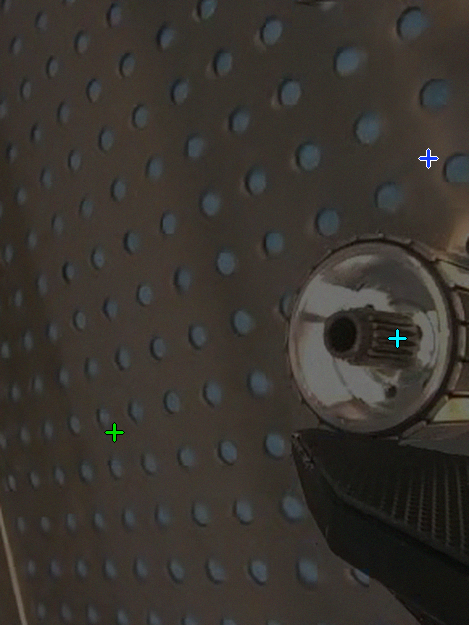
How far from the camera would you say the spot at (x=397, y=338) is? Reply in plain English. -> About 105 millimetres.
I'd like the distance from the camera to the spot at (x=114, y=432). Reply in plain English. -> The depth is 202 millimetres.
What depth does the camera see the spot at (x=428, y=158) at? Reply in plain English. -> That's 133 millimetres.
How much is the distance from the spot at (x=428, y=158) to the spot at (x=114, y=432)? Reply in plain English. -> 126 millimetres or so.
